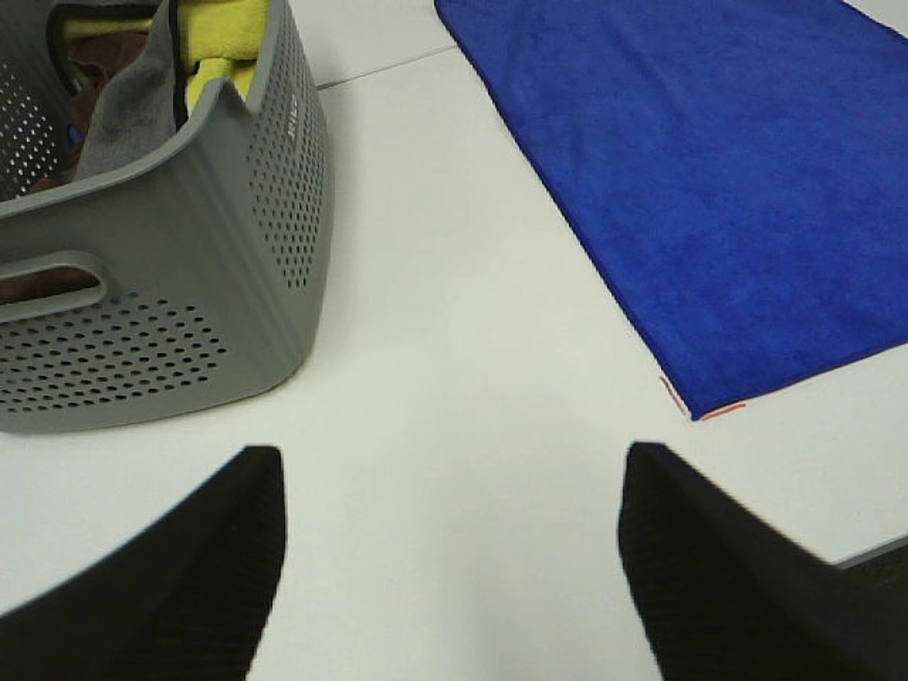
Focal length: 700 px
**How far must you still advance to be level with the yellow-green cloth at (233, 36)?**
That'd be 41.2 centimeters.

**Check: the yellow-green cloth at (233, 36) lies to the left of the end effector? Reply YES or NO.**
YES

